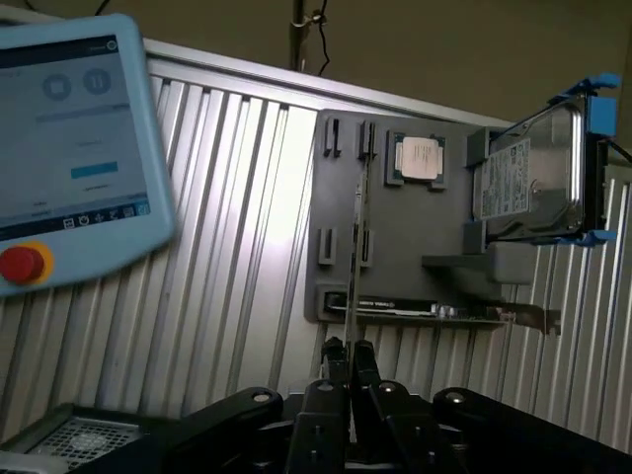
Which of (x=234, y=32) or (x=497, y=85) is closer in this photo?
(x=234, y=32)

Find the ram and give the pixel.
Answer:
[354, 247]

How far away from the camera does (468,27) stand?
1.362 metres

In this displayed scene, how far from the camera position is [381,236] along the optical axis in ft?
1.285

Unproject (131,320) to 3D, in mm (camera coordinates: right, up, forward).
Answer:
(-175, -75, 369)

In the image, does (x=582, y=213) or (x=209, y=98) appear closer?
(x=582, y=213)

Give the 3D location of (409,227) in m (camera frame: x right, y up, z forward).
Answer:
(0.096, 0.014, 0.396)

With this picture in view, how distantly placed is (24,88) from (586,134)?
1.473 ft

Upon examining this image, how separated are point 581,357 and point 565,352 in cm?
2.0

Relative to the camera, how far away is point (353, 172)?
0.393m

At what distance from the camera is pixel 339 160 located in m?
0.393

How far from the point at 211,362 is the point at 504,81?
4.693ft

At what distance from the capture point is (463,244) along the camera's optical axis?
1.302 ft

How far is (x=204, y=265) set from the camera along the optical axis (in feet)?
1.249

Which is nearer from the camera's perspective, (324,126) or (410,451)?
(410,451)

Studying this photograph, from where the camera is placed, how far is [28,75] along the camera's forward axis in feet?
1.101

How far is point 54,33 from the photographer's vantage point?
335 millimetres

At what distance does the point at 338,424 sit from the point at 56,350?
14.58 inches
